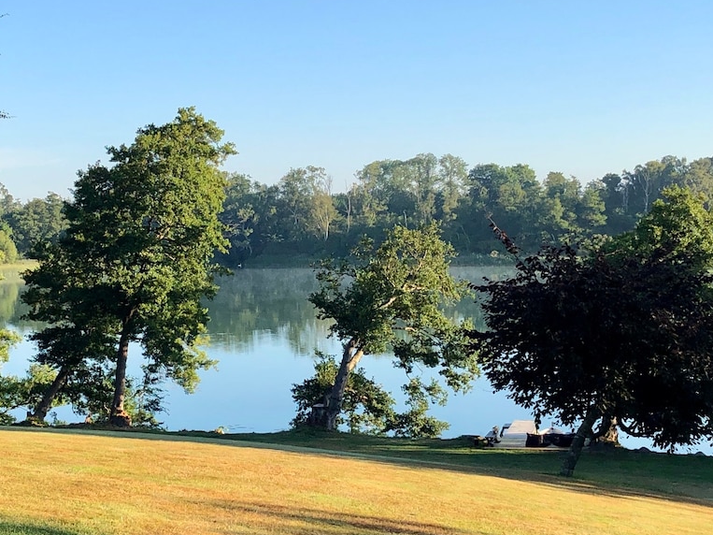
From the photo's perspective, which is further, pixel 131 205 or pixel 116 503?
pixel 131 205

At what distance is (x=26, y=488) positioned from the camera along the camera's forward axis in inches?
456

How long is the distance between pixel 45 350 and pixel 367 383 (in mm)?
13996

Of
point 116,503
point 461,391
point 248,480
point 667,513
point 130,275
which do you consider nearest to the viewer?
point 116,503

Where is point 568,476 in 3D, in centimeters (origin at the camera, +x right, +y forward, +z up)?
(526, 2309, -521)

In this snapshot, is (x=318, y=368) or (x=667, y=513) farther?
(x=318, y=368)

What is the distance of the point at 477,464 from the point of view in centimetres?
2500

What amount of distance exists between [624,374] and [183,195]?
1981cm

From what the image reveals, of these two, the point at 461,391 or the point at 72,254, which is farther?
the point at 461,391

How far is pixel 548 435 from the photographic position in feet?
112

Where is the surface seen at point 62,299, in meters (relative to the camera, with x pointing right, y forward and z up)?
(-11.69, 35.78, -1.28)

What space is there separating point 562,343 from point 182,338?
18483 mm

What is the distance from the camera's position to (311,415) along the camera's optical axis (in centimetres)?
3876

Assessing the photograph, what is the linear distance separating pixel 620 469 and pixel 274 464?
13.3m

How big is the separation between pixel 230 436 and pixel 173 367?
8.43m

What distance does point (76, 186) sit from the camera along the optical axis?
122ft

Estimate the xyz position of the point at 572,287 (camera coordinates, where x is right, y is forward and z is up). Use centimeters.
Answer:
(529, 2292, -50)

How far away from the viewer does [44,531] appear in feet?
30.5

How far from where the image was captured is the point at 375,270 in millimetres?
39573

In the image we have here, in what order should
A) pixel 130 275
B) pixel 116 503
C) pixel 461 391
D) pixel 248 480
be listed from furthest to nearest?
pixel 461 391 → pixel 130 275 → pixel 248 480 → pixel 116 503

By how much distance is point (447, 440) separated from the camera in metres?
33.1

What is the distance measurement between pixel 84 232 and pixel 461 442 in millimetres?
16709

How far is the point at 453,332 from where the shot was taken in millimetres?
39911
